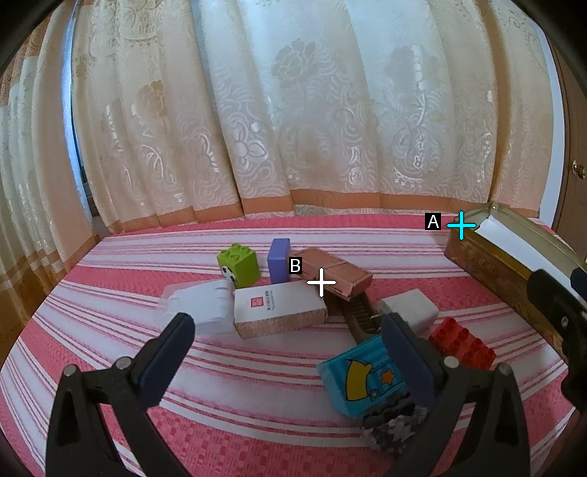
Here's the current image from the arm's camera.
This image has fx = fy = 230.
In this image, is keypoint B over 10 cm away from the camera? yes
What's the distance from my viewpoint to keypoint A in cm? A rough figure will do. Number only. 21
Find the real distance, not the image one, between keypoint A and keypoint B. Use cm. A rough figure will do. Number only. 20
